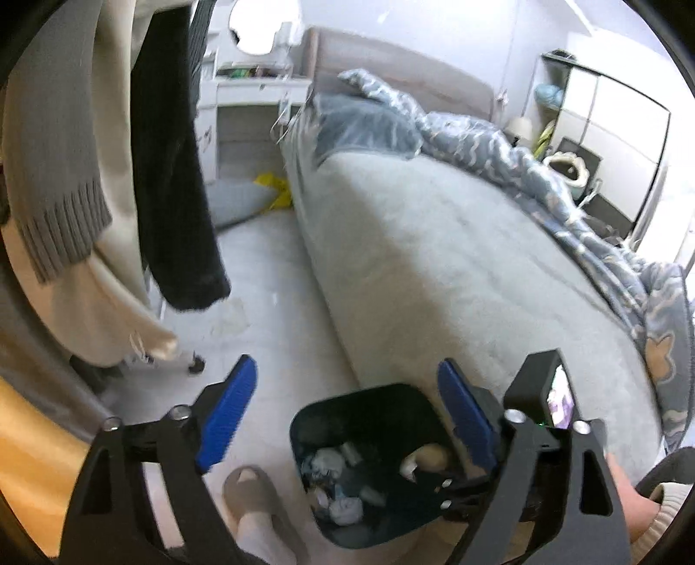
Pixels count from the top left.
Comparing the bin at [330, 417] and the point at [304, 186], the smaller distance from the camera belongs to the bin at [330, 417].
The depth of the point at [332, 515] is 39.0 cm.
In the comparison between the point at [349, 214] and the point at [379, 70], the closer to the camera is the point at [349, 214].
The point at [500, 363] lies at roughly 27.5 cm from the camera.
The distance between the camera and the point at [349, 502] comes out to 41.7 cm.
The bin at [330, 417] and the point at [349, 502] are 22.4 cm apart.
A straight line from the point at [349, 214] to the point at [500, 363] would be 48.4 cm long.
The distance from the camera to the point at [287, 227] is 118.8 cm.
